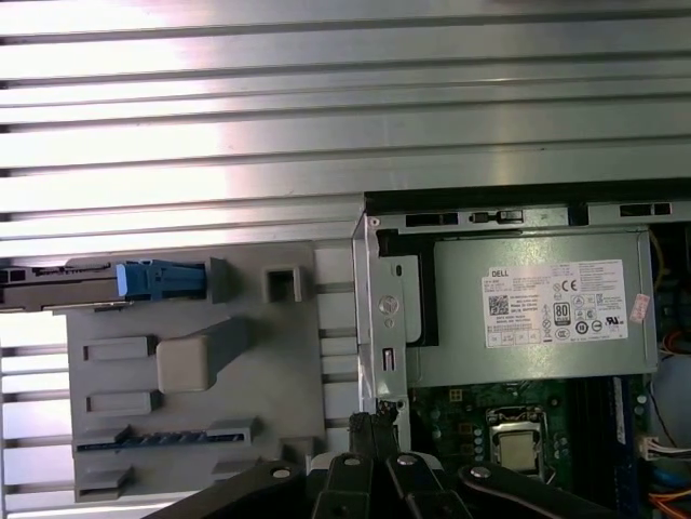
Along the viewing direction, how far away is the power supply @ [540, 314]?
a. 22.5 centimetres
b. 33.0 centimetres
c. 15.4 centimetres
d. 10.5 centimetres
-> a.
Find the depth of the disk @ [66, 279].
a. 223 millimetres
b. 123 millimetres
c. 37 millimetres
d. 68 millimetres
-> a.
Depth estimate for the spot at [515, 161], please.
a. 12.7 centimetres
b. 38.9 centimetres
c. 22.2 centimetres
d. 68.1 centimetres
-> b.
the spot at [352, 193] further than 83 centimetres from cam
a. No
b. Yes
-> a.
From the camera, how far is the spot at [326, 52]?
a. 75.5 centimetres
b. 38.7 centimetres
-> b.
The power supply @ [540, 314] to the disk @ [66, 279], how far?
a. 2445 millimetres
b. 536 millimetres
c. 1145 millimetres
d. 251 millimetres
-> d.
